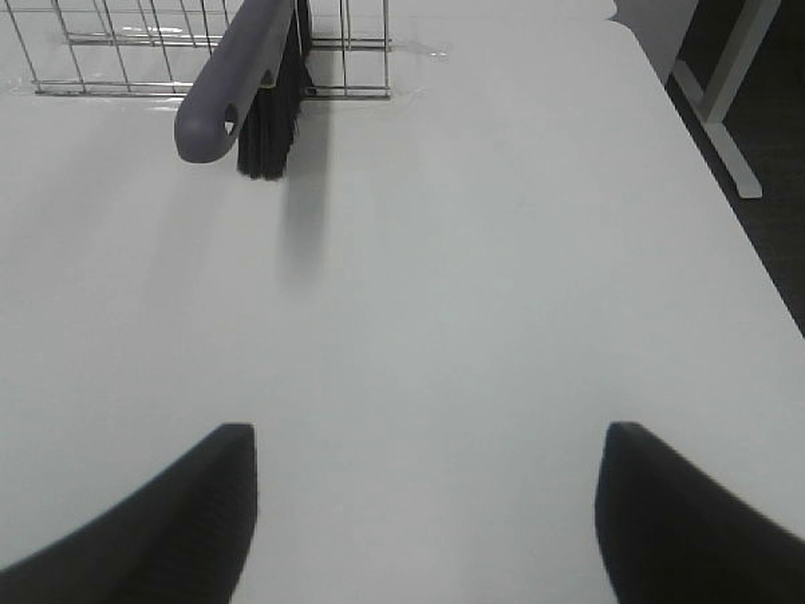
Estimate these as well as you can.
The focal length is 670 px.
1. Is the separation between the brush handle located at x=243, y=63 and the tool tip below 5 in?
No
